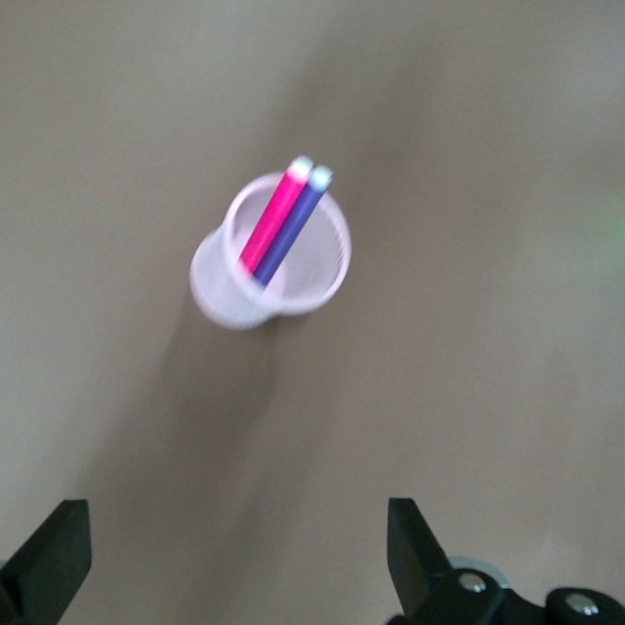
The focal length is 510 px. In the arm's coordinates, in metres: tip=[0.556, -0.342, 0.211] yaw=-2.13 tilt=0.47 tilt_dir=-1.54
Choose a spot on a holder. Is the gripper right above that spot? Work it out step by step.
Holder: pixel (223, 293)
Where the gripper would land: (141, 452)
Error right in the image ≈ 0.048 m
Error up in the image ≈ 0.112 m
Image right, in the arm's axes = (cos(yaw), sin(yaw)) = (cos(-2.13), sin(-2.13)) = (-0.531, -0.848)
Image up, in the arm's axes = (-sin(yaw), cos(yaw)) = (0.848, -0.531)
Move = error right * image right + error up * image up = 0.048 * (-0.531, -0.848) + 0.112 * (0.848, -0.531) = (0.069, -0.100) m
New position = tip + move = (0.556, -0.342) + (0.069, -0.100) = (0.625, -0.442) m
Distance to move = sqrt(0.069^2 + (-0.100)^2) = 0.121 m
Lined up (within 0.02 m)? 0.121 >= 0.02, so no
